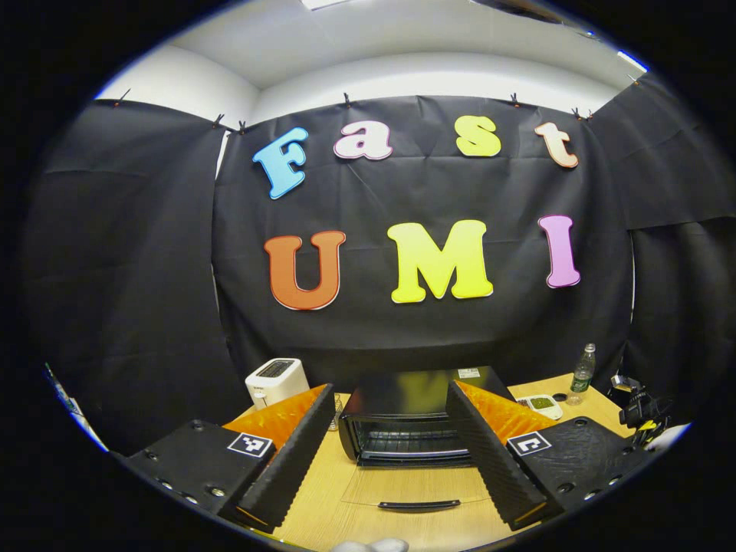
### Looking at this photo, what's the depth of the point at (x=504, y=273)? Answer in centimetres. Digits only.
69.2

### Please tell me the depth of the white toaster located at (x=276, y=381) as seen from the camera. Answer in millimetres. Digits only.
540

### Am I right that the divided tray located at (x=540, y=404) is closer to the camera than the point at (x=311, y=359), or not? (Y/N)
Y

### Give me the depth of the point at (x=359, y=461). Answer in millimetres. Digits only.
358

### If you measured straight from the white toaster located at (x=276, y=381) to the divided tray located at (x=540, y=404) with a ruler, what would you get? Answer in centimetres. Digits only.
70.6

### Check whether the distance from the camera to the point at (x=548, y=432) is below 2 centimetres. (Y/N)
N

